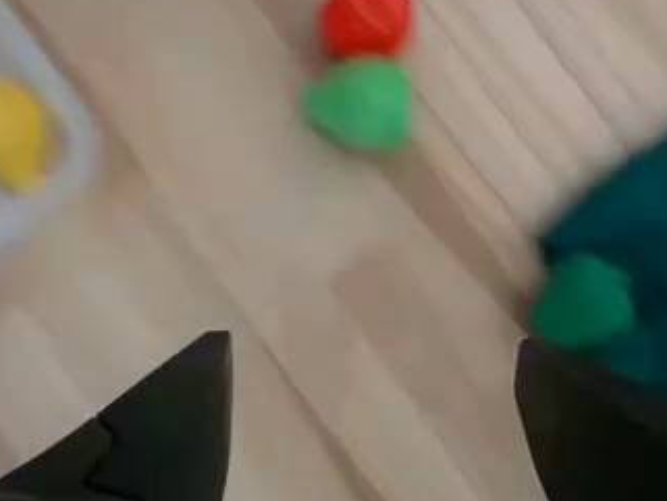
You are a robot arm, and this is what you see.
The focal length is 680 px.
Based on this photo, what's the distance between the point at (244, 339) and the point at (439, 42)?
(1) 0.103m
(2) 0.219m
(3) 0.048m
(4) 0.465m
2
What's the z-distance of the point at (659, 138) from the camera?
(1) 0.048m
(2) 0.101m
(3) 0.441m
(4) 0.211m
3
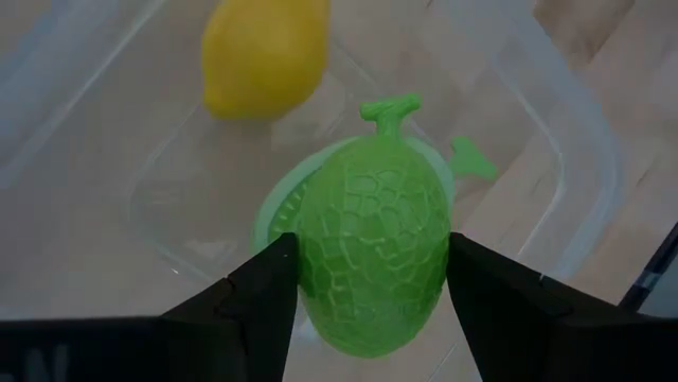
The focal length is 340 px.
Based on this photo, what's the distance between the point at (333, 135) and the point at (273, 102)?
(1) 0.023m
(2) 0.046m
2
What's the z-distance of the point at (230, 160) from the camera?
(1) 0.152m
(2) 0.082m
1
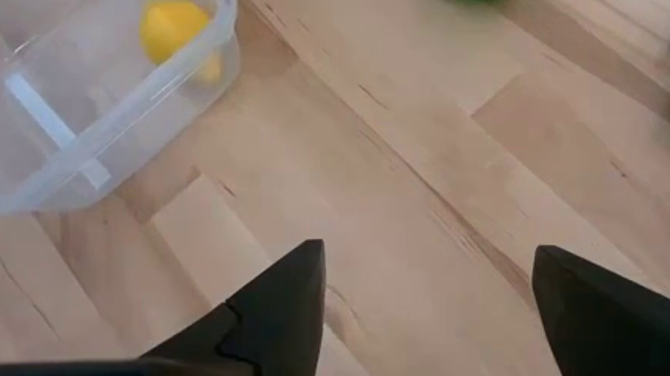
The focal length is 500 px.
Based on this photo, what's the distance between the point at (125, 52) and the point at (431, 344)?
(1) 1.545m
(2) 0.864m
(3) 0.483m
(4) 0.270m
4
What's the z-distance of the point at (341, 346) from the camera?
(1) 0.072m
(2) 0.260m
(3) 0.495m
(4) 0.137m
2
